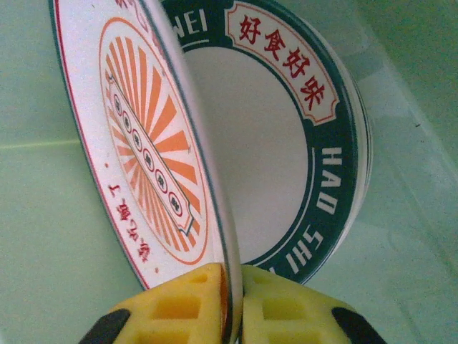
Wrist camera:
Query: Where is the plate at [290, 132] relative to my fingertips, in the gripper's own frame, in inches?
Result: Right 1.3 inches; up 1.0 inches; forward 3.1 inches
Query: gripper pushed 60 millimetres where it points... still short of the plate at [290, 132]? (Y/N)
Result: Y
